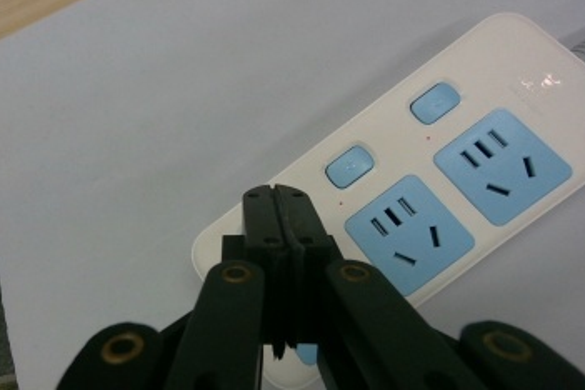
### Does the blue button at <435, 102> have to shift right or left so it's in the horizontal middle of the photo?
Left.

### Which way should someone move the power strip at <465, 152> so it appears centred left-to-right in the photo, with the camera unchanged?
Left.

